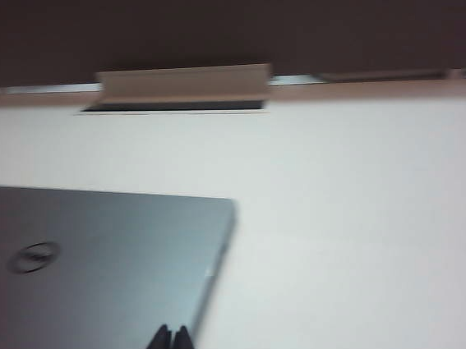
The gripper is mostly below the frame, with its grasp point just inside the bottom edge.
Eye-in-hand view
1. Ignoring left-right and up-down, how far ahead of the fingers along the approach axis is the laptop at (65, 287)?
approx. 149 mm
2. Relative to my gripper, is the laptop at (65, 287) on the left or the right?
left
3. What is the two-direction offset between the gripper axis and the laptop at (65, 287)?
left 107 mm, down 133 mm
